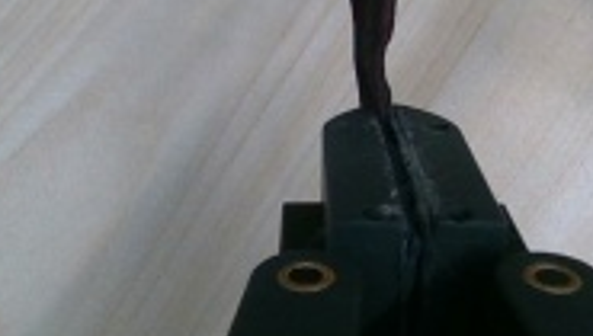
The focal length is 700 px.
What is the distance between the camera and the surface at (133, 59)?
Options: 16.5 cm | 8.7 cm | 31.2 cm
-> 16.5 cm
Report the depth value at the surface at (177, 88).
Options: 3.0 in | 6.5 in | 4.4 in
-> 6.5 in
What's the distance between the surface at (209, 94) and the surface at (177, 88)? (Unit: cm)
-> 0.8 cm
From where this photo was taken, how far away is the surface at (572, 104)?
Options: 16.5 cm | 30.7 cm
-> 16.5 cm
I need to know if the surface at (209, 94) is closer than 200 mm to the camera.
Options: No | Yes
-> Yes
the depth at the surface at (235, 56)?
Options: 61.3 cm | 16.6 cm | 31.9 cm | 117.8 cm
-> 16.6 cm
